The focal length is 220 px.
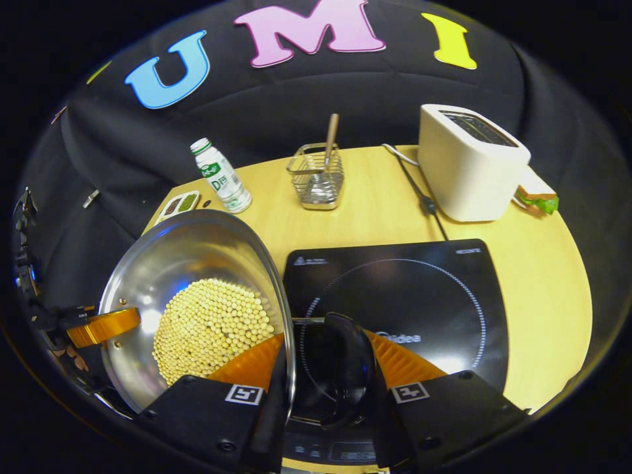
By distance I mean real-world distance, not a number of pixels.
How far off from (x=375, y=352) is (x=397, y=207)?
0.315m

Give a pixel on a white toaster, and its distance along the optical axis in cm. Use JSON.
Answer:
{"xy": [469, 162], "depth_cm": 20.3}

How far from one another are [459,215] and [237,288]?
337mm

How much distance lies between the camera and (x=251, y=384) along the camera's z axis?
0.067 metres

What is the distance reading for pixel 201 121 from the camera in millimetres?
533

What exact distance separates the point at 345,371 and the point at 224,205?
503 mm

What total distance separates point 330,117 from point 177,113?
0.526 m

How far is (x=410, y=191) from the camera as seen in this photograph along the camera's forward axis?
373 mm

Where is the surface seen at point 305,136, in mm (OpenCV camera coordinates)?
(-38, -366, 607)

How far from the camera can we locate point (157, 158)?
0.576 m

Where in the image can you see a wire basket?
(317, 174)

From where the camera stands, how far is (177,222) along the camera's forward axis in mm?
186

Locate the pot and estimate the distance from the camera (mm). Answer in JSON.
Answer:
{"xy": [185, 264], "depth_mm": 210}

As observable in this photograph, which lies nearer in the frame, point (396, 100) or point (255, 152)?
point (396, 100)

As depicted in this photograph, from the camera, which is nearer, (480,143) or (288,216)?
(480,143)

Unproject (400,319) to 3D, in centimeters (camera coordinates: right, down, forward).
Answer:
(8.8, 9.8, 19.2)

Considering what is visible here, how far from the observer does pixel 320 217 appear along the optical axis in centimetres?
38.7

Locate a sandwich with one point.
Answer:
(538, 194)

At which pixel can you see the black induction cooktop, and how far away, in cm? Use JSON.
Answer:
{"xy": [428, 290], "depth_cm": 20.4}

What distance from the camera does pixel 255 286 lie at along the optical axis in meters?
0.188

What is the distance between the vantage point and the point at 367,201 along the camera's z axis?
0.383m

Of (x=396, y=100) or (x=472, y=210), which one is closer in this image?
(x=472, y=210)
